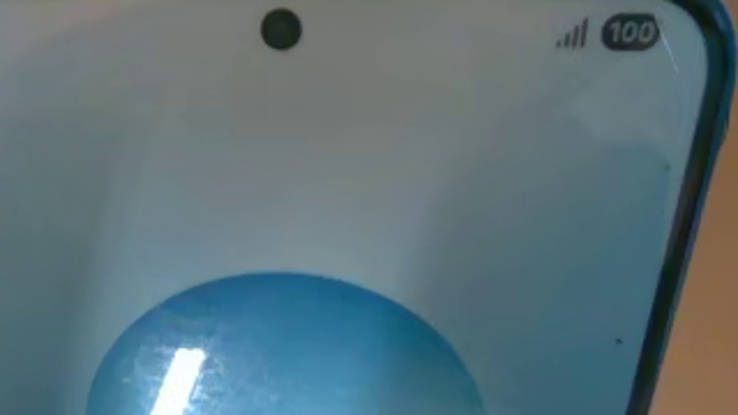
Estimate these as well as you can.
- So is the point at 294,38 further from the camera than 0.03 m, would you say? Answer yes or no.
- yes
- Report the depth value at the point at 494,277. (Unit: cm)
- 7.5 cm
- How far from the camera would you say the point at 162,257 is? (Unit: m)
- 0.072 m
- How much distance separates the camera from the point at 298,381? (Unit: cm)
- 7.8 cm
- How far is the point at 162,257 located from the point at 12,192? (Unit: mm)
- 16 mm
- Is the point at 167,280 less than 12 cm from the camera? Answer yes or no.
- yes
